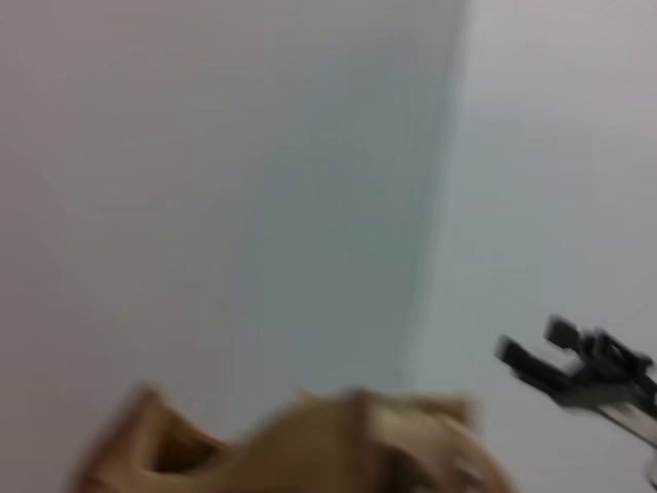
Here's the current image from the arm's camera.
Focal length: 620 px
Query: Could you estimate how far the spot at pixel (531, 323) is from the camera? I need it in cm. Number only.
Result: 94.4
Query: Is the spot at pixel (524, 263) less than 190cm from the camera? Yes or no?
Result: Yes.
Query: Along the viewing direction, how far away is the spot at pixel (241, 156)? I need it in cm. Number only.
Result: 66.5
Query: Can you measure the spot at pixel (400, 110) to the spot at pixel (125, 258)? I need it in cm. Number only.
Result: 50.2
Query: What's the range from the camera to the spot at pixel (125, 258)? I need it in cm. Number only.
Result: 55.6
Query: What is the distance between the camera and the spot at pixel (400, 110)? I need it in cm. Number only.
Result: 91.0
